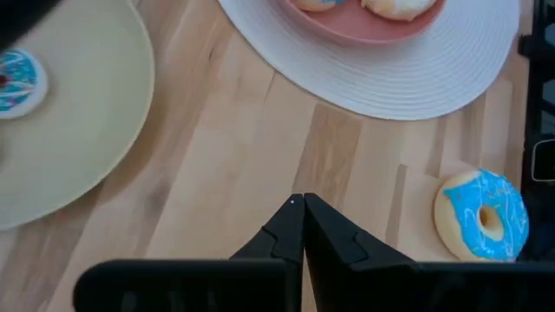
Input: If I'm looking through this camera, how far away is point 375,48?
[1] 6.1 centimeters
[2] 2.9 centimeters
[3] 27.1 centimeters
[4] 12.9 centimeters
Output: 3
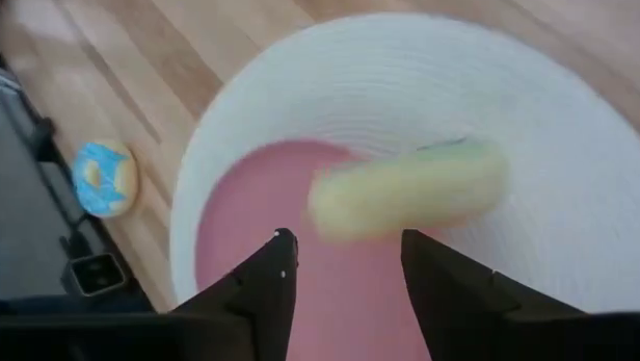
Input: If I'm looking through this camera, how far away is point 247,301?
[1] 26.3 centimeters
[2] 6.2 centimeters
[3] 12.8 centimeters
Output: 2
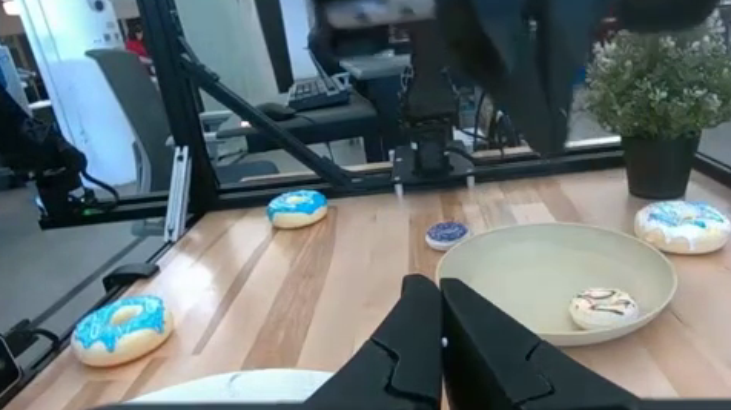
Input: If I'm looking through this camera, how far away is point 243,263?
[1] 148.2 centimeters
[2] 94.2 centimeters
[3] 59.8 centimeters
Output: 3
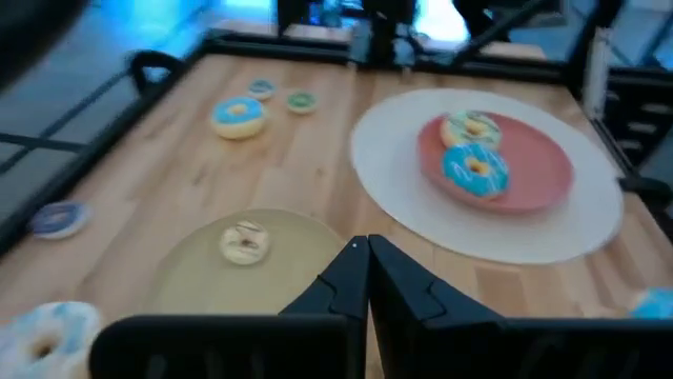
Input: If I'm looking through this camera, how far away is point 410,179?
[1] 79.7 centimeters
[2] 45.1 centimeters
[3] 141.0 centimeters
Output: 2
